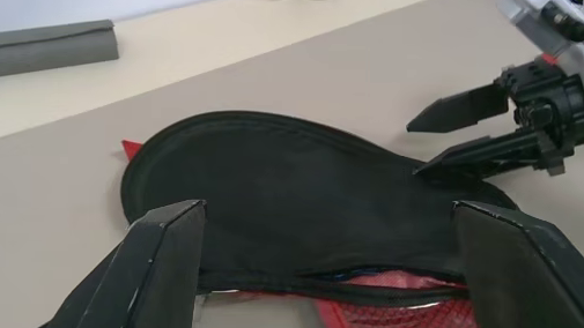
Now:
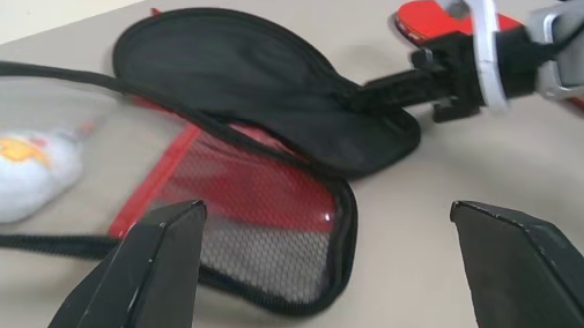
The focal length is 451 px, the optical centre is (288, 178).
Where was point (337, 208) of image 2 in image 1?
hidden
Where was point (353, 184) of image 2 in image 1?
hidden
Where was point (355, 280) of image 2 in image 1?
hidden
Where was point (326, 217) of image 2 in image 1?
hidden
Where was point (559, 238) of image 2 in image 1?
on the gripper
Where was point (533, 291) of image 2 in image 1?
on the gripper
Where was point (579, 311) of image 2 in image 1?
on the gripper
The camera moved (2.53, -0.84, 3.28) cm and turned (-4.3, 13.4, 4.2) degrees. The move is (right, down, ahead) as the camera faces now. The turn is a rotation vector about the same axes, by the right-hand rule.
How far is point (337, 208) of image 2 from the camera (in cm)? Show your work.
Same point in image 1: hidden, so can't triangulate
Estimated depth ≈ 29.0 cm
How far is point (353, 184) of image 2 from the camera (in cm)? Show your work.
Same point in image 1: hidden, so can't triangulate
Estimated depth ≈ 31.8 cm
